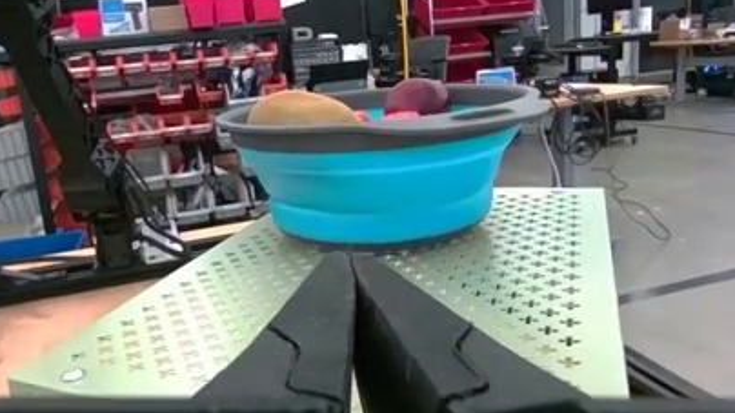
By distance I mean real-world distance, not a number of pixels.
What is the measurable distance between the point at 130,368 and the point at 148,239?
1.882 feet

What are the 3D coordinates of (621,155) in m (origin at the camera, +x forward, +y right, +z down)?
(5.050, 2.027, -0.421)

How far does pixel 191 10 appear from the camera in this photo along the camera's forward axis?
214.9 cm

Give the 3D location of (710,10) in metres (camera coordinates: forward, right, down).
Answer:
(5.906, 3.205, -1.866)

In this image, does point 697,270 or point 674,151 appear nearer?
point 697,270

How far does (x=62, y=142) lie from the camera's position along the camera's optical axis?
0.630 metres

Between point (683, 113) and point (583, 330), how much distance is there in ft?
22.530

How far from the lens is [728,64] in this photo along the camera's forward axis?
6.292 m

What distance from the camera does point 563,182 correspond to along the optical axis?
10.976 feet

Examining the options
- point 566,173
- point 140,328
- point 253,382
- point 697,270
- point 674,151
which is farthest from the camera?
point 674,151

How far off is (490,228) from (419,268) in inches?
2.87

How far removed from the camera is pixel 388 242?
1.104 feet

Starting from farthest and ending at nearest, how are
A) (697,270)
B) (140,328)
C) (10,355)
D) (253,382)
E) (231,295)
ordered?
(697,270) > (10,355) > (231,295) > (140,328) > (253,382)

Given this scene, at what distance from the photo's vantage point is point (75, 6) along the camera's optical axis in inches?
85.35

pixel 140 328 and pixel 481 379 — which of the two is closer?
pixel 481 379

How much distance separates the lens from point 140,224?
2.594ft

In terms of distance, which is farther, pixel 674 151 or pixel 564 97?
pixel 674 151

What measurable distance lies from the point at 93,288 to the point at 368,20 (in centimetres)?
463.1

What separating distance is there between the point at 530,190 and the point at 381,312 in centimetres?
38.9

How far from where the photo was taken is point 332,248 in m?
0.354

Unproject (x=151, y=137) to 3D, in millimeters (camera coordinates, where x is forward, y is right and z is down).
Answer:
(2252, -864, -275)

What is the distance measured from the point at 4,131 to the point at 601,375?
2.840 metres

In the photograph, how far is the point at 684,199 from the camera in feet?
12.696
